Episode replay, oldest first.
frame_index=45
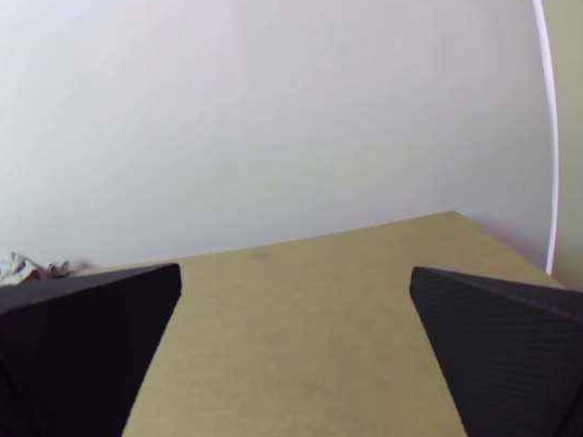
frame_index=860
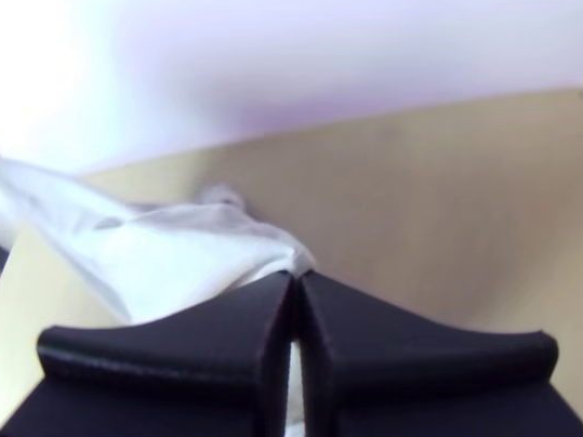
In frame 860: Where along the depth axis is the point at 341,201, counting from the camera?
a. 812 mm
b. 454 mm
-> b
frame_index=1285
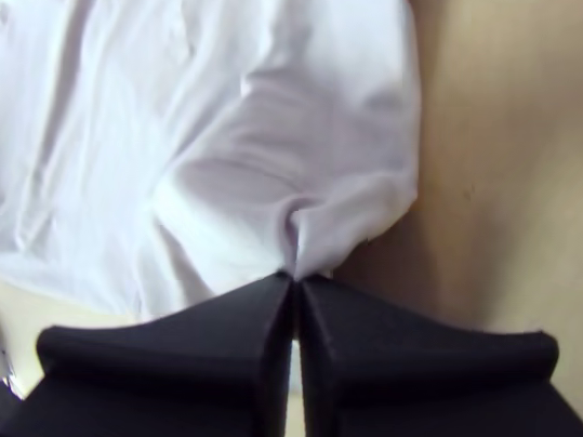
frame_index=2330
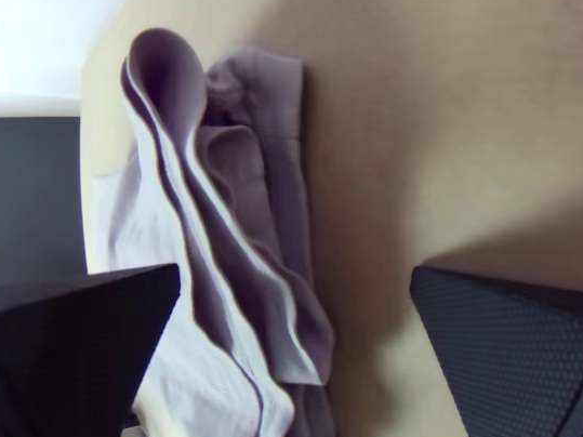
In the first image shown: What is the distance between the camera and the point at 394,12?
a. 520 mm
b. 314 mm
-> a
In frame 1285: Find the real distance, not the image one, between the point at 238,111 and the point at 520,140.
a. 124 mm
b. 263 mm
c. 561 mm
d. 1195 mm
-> a
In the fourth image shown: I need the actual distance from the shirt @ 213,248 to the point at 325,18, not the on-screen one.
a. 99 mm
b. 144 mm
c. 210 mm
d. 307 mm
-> a
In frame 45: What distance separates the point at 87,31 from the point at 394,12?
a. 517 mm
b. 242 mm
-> a
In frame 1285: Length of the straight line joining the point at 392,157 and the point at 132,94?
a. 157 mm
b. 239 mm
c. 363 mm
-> a
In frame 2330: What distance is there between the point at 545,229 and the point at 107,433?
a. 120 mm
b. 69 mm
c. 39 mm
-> a
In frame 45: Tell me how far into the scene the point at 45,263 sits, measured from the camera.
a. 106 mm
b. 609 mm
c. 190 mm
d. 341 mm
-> b
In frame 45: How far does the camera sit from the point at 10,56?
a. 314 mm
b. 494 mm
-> b
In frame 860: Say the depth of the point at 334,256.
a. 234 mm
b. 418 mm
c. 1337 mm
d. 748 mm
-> b
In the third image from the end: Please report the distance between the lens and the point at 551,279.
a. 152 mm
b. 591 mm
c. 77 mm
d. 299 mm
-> d
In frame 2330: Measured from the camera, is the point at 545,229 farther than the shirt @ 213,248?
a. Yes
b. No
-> b
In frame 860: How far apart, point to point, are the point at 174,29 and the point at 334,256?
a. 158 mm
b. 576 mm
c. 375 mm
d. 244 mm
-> c
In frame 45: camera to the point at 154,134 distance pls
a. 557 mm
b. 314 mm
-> a
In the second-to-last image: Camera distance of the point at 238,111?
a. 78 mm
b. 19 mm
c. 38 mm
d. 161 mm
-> d
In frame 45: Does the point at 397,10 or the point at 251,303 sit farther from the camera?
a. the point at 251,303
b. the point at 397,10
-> b
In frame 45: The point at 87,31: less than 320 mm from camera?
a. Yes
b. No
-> b
